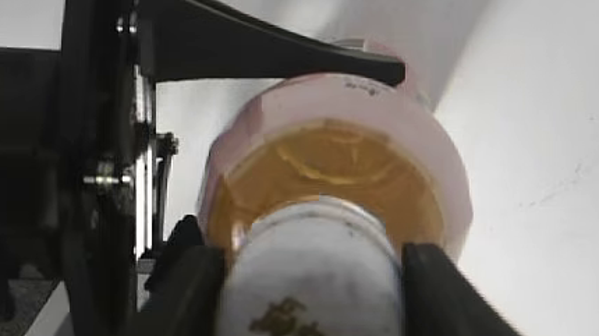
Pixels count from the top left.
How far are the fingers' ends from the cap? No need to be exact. approx. 0.02 meters
